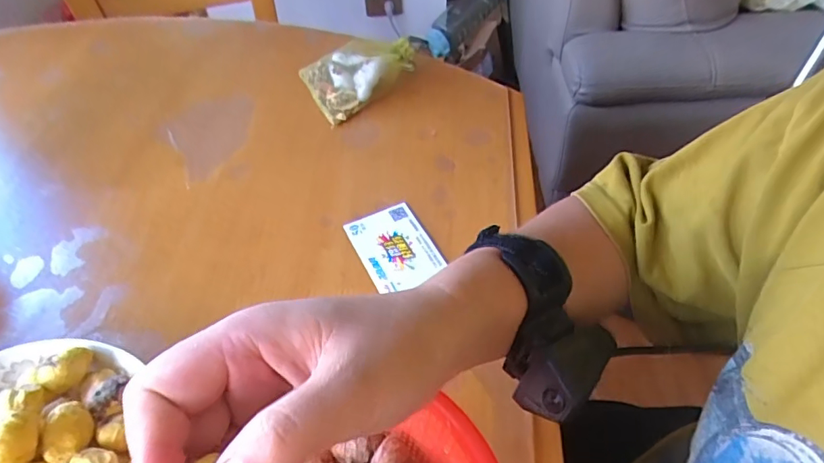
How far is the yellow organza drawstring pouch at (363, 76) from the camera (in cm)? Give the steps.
Edge pixels: (313, 100), (410, 42)
Real span ≈ 11.2 cm
Span in the image = √((410 − 313)² + (100 − 42)²) = 113 px
Focal length ≈ 510 px
Distance from the camera = focal length × real span ÷ span in the image = 510 × 11.2 ÷ 113 = 50.5 cm
